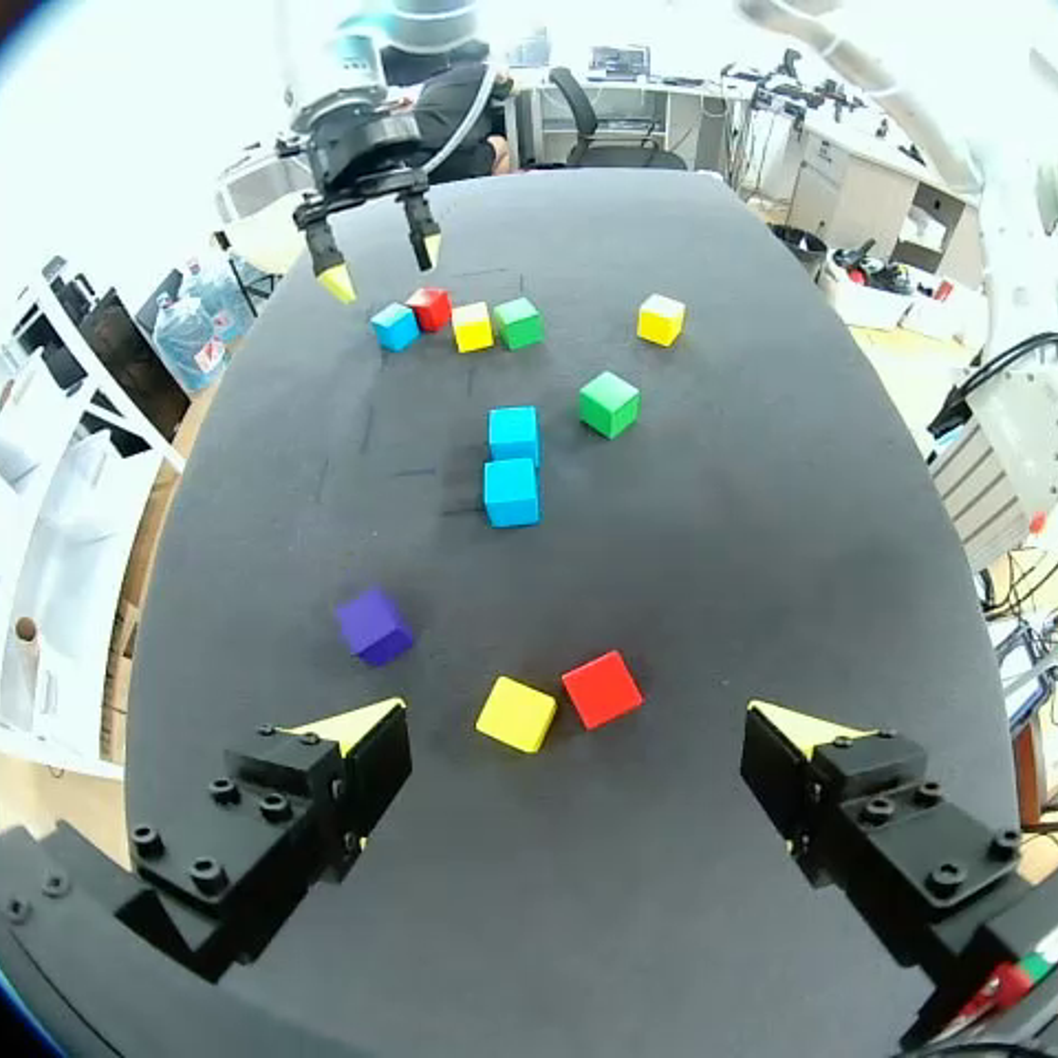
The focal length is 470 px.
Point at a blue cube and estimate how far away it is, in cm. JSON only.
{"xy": [512, 483], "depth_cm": 27.4}
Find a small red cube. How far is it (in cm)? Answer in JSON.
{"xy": [605, 693], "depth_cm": 21.7}
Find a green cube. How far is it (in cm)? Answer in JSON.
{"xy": [609, 402], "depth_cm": 30.1}
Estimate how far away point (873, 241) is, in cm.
135.4
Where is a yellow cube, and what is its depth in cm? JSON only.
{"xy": [516, 715], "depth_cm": 21.2}
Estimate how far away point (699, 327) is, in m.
0.384
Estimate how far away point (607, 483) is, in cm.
30.7
